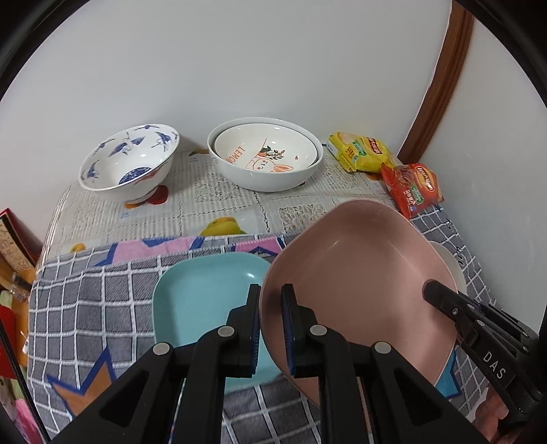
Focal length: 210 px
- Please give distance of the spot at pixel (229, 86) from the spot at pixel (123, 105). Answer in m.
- 0.208 m
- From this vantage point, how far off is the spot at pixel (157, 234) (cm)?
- 27.2 cm
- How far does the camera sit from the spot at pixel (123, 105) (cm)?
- 26.0 cm
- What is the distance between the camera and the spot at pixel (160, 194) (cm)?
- 31.8 cm
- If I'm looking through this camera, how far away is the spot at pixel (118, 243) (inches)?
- 9.4 in
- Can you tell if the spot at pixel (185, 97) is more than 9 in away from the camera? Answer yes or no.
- Yes
